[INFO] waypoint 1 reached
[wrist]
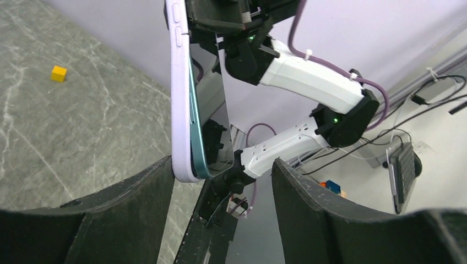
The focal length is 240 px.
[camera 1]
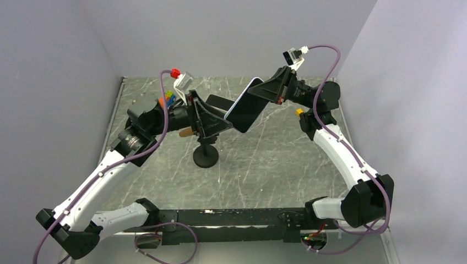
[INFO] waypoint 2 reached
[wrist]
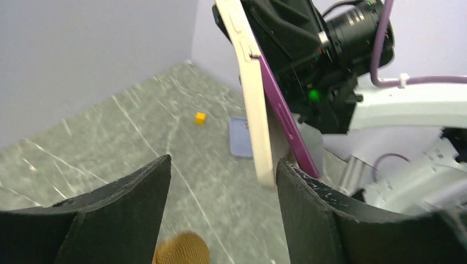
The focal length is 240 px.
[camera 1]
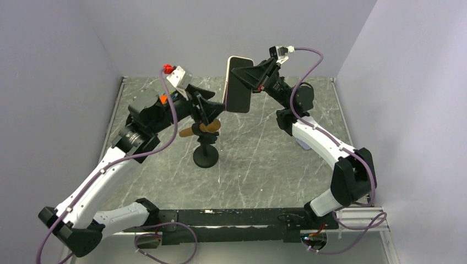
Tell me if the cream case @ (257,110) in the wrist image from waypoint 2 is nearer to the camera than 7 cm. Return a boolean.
false
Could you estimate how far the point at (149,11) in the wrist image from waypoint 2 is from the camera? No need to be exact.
Estimated at 68 cm.
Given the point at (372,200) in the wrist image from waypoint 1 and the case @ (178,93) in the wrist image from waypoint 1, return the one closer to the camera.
Pretty sure it's the case @ (178,93) in the wrist image from waypoint 1.
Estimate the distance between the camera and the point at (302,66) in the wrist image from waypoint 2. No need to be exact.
Approximately 20 cm.
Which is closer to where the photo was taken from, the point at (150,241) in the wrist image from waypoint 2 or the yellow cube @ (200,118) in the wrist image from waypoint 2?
The point at (150,241) in the wrist image from waypoint 2, it seems.
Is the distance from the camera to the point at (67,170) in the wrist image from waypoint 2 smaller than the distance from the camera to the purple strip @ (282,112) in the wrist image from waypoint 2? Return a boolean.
false
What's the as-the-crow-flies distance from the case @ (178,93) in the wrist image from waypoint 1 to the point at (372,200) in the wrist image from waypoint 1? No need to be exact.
Estimated: 123 cm.
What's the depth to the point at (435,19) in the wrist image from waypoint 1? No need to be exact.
60 cm from the camera.
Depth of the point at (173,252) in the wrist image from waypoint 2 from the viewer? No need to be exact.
I'd estimate 20 cm.
